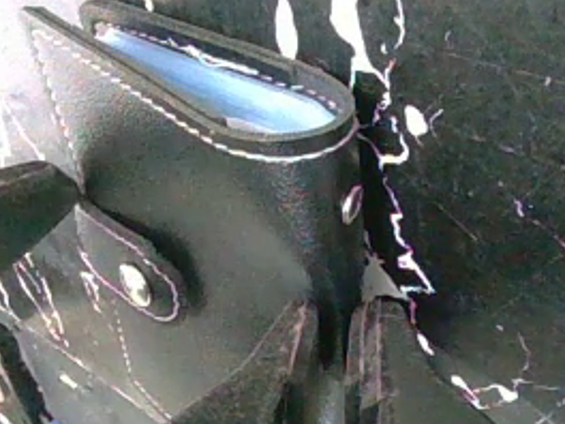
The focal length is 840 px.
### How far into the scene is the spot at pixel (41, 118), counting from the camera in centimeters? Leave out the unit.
22.5

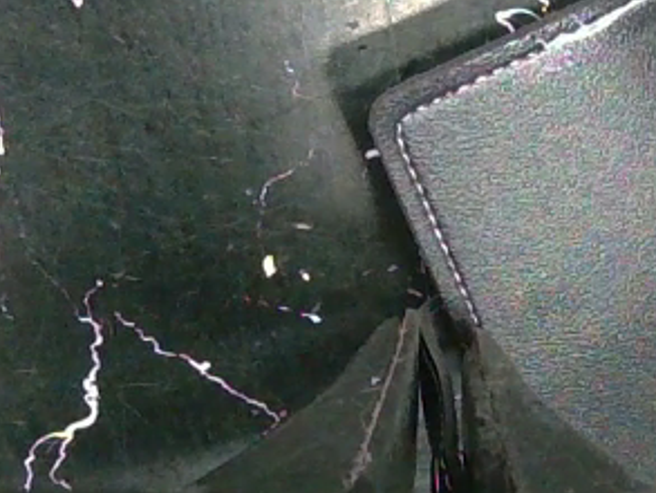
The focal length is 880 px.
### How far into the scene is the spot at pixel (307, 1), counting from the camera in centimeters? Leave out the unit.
14.0

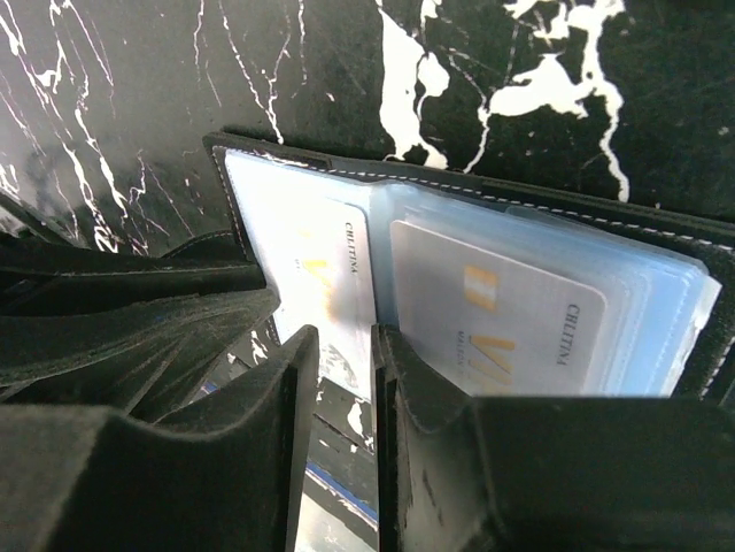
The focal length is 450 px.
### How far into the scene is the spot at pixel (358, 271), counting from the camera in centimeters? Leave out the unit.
14.0

